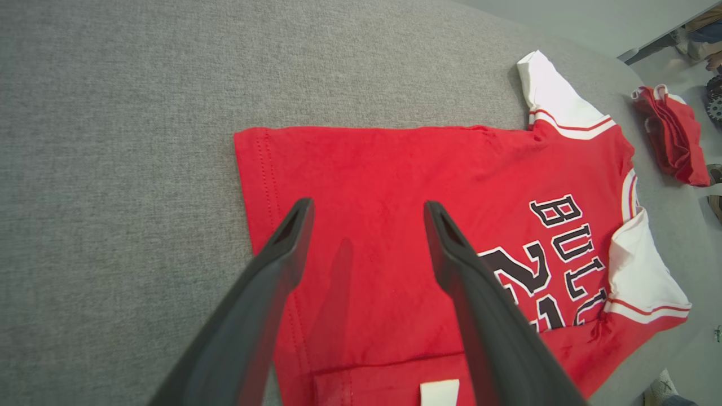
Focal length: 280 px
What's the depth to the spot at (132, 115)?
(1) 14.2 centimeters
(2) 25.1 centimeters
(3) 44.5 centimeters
(1)

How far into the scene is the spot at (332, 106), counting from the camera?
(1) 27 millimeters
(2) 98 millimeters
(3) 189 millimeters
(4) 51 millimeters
(3)

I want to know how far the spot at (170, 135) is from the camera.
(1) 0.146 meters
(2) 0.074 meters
(1)

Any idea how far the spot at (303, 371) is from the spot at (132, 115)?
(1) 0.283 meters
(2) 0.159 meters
(2)

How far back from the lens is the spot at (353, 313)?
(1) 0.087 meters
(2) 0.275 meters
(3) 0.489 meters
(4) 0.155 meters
(4)

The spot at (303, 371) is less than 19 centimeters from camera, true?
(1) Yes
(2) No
(1)

